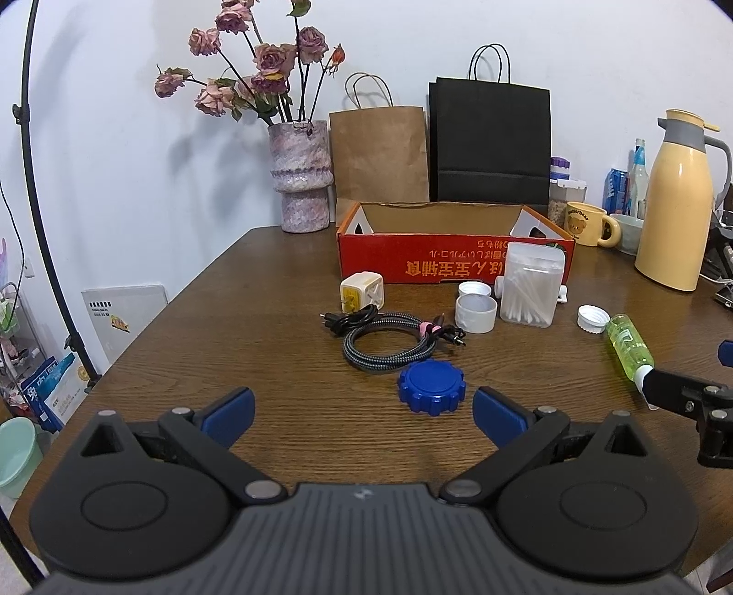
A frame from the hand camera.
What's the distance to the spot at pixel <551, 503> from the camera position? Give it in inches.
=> ~1.9 inches
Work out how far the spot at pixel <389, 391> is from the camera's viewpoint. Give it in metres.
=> ~0.276 metres
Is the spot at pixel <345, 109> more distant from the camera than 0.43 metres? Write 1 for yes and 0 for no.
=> 1
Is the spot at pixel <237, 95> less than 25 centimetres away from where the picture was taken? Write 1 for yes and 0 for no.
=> 0
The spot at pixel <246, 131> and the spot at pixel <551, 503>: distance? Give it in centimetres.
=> ~87.3 centimetres
